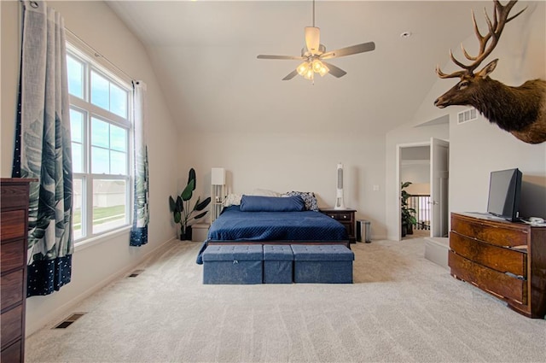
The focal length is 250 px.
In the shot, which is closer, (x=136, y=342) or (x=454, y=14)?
(x=136, y=342)

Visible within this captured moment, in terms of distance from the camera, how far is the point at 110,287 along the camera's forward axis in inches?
111

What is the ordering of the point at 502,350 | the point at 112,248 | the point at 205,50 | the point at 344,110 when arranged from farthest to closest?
the point at 344,110, the point at 205,50, the point at 112,248, the point at 502,350

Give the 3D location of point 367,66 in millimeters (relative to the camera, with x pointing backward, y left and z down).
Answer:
(-4117, -1524, -1862)

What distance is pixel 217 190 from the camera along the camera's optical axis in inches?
215

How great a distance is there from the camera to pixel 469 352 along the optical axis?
1774mm

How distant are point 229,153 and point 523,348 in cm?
497

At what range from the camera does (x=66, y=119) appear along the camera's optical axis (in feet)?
7.19

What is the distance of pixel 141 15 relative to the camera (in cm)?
322

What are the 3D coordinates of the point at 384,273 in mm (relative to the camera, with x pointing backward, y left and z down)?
(-3314, -1449, 1199)

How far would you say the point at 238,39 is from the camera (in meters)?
3.71

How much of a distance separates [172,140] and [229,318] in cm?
396

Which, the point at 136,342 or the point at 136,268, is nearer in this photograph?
the point at 136,342

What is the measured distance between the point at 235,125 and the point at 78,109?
10.0ft

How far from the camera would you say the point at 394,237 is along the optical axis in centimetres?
535

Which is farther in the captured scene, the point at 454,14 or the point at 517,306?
the point at 454,14

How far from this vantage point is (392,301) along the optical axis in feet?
8.30

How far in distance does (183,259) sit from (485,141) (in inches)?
177

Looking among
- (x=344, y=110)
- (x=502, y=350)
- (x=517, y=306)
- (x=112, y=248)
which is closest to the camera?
(x=502, y=350)

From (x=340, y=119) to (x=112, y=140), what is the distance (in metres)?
4.05

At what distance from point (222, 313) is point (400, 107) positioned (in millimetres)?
4714

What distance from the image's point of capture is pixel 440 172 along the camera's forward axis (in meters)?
4.49

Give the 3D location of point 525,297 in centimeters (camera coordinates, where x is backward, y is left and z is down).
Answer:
(-223, -221, 101)
